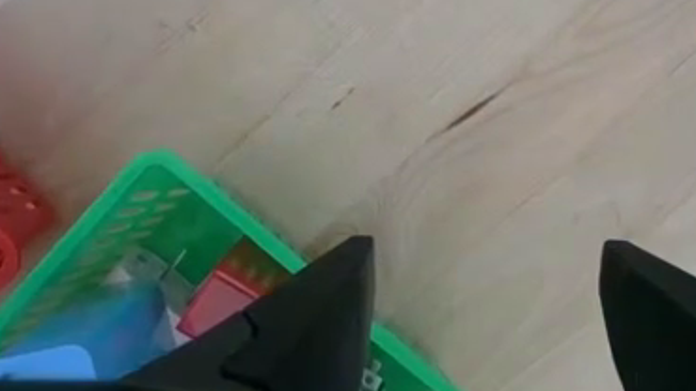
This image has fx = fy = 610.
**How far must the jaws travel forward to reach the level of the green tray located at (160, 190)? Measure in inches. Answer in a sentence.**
In the gripper's forward direction, the gap from the tips to the green tray located at (160, 190) measures 3.5 in.

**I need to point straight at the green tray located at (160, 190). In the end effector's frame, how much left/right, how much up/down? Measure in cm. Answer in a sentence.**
Aligning the claw with the green tray located at (160, 190) in the end effector's frame takes 10.0 cm left and 2.4 cm down.

